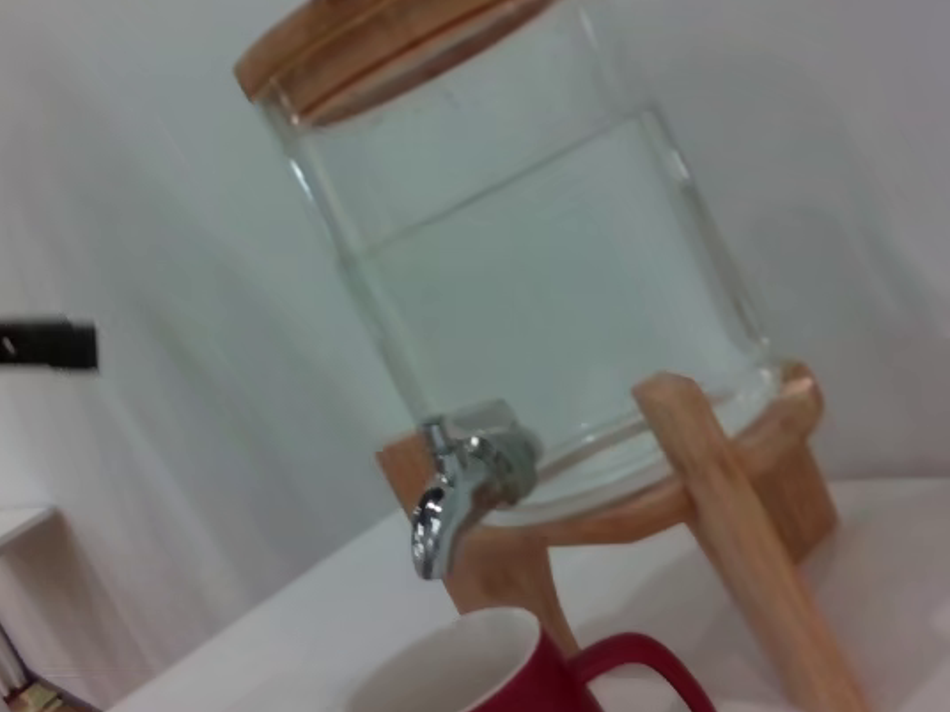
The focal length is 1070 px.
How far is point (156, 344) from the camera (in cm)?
114.6
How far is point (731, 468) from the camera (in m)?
0.374
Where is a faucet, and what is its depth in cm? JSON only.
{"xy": [482, 450], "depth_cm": 41.9}
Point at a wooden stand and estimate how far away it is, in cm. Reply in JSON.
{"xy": [750, 496], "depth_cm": 37.6}
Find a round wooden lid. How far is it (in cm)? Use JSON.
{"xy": [376, 34], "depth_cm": 39.4}
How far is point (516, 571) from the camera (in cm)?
48.0
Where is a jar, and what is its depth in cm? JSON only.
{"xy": [486, 163], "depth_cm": 40.4}
